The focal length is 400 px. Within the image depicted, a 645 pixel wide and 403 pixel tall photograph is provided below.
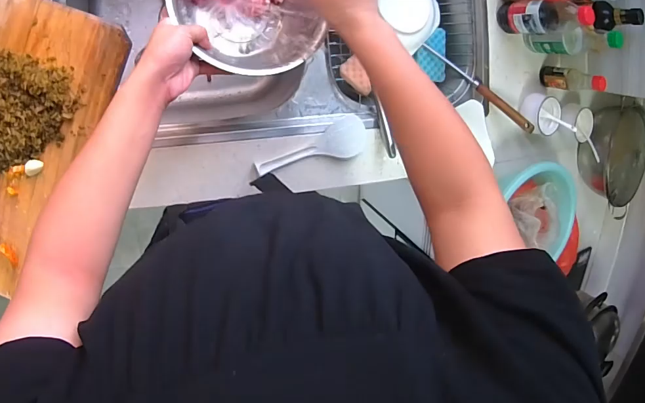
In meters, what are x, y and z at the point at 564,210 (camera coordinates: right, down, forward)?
(0.553, 0.044, 0.799)

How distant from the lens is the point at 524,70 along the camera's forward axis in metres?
0.765

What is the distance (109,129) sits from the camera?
35.0 centimetres

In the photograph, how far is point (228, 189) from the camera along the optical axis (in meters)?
0.637

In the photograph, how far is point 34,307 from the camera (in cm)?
25.2

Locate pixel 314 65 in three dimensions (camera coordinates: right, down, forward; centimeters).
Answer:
(-1.1, -22.3, 63.9)

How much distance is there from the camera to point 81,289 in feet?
0.996

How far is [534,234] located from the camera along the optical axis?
728 mm

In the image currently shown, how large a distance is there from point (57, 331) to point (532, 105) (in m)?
0.856

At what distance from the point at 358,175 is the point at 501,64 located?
1.251ft

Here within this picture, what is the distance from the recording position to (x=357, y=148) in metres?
0.691

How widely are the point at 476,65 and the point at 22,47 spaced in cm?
80.8

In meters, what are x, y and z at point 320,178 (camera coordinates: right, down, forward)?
(-0.004, -0.039, 0.678)

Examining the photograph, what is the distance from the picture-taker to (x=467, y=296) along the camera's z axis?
0.918ft

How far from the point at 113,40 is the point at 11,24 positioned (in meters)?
0.176

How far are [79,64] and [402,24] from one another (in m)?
0.562

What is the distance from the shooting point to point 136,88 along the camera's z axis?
36.1 cm
